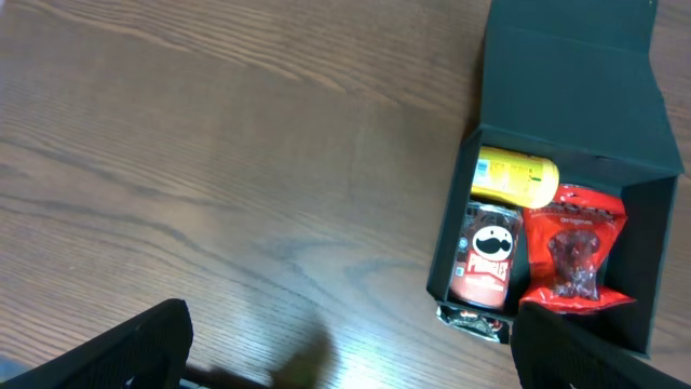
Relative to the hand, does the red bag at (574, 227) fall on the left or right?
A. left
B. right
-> B. right
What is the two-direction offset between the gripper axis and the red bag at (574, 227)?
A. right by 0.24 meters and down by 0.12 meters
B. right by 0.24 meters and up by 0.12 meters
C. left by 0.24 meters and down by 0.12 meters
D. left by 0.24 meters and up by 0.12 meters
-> A. right by 0.24 meters and down by 0.12 meters
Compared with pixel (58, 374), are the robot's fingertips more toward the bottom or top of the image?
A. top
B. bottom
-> A. top
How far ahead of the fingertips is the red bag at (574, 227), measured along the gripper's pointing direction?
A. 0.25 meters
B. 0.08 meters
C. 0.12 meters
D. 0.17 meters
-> A. 0.25 meters
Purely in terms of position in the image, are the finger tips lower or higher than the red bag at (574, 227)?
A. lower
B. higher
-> A. lower
